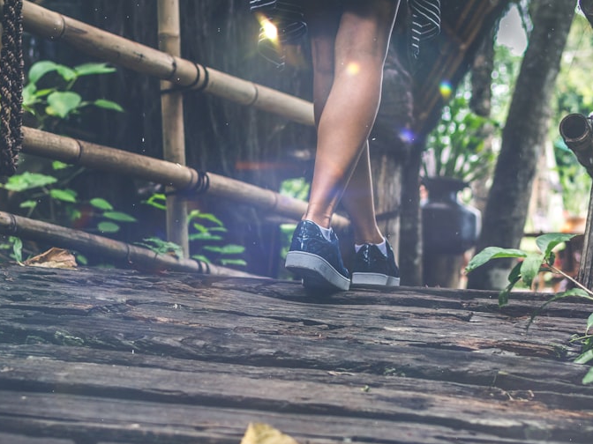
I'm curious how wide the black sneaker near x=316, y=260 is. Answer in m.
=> 0.09 meters.
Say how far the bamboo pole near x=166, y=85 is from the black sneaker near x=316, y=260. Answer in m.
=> 0.85 meters.
